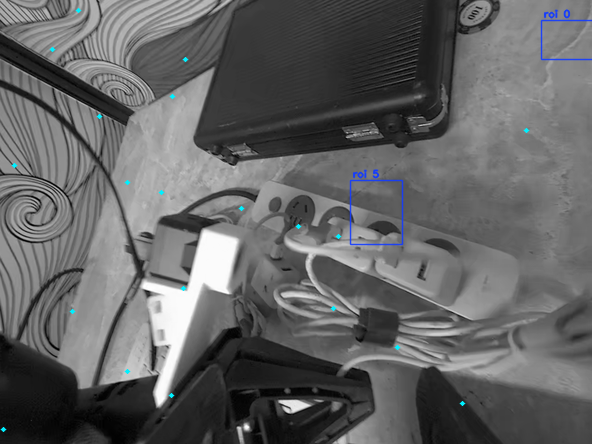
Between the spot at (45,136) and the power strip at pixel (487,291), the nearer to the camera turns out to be the power strip at pixel (487,291).
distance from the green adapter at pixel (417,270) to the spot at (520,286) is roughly 92 mm
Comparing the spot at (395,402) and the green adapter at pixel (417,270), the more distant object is the spot at (395,402).
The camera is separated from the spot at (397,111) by 236 mm.
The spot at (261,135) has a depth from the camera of 329 mm.
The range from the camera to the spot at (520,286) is 203 mm.
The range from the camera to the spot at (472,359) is 182 mm.
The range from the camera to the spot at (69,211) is 672 mm.
